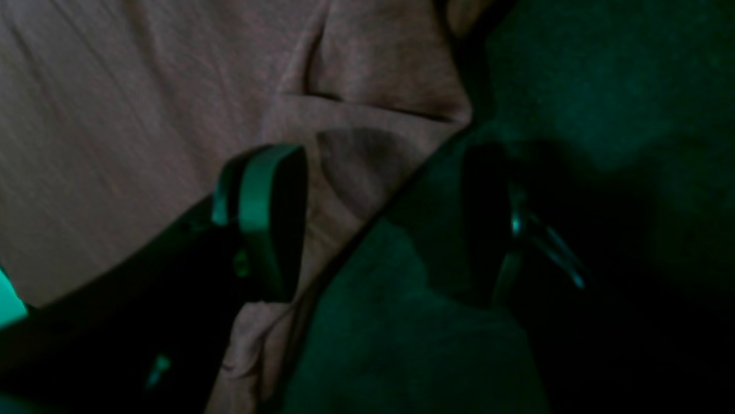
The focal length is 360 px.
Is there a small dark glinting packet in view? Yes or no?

No.

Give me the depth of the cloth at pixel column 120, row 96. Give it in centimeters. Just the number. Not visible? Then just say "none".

20.1

